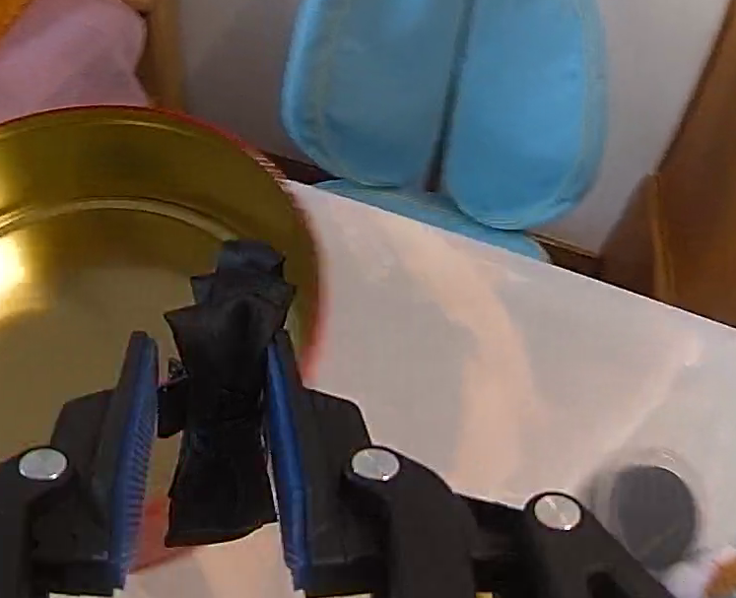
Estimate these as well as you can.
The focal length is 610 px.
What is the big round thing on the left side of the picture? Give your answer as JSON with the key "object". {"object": "round metallic container with a red rim"}
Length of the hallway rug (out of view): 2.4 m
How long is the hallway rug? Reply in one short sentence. The hallway rug is 2.4 m long.
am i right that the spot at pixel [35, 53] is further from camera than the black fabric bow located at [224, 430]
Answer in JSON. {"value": true}
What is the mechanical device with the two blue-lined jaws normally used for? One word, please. Gripping
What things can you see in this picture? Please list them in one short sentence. I can see a gripper holding a crumpled black item, a round gold-coloured container, a white tabletop, a padded blue item, some pink material and a dark round object.
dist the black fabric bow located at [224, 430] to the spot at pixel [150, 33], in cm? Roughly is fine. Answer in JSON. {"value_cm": 114}
